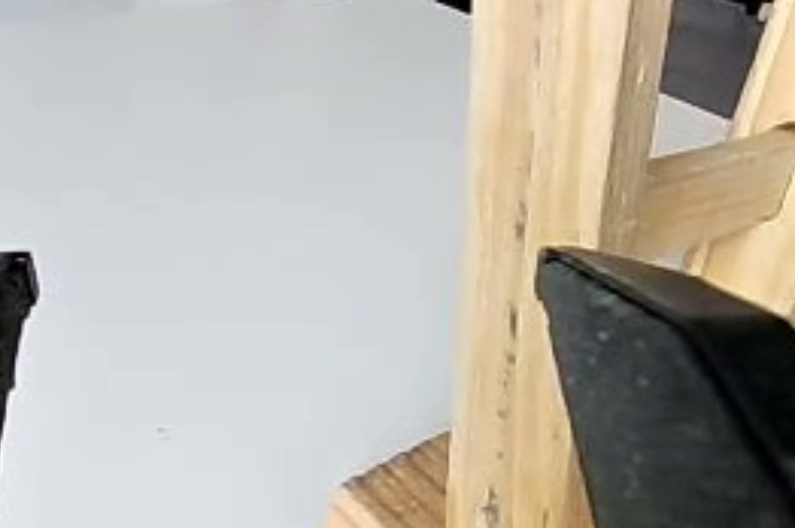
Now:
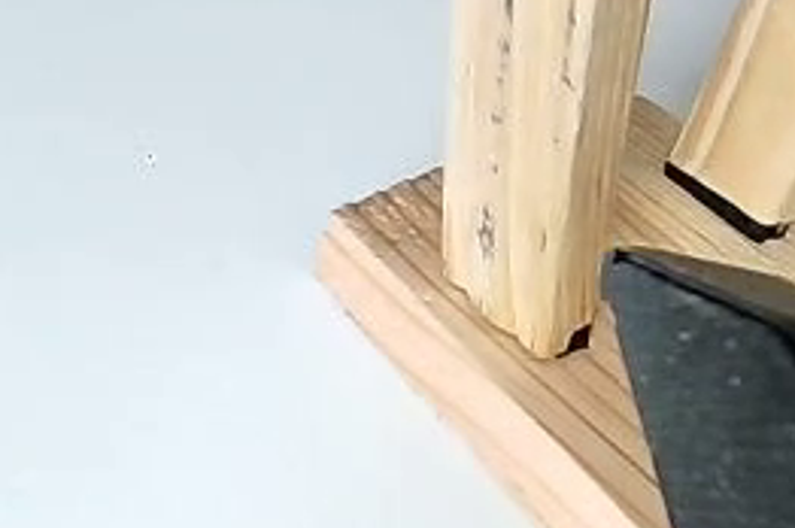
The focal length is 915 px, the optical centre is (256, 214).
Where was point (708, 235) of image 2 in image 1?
hidden
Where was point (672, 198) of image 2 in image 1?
hidden
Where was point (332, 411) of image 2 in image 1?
out of view
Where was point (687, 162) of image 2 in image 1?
hidden
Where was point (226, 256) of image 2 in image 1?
out of view
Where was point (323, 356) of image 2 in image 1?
out of view
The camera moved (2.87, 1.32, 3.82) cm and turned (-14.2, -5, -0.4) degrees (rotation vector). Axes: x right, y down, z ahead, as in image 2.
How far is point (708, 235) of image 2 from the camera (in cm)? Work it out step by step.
In image 1: hidden, so can't triangulate
Depth: about 26.8 cm
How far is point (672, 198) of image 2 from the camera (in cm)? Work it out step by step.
In image 1: hidden, so can't triangulate
Depth: about 27.8 cm
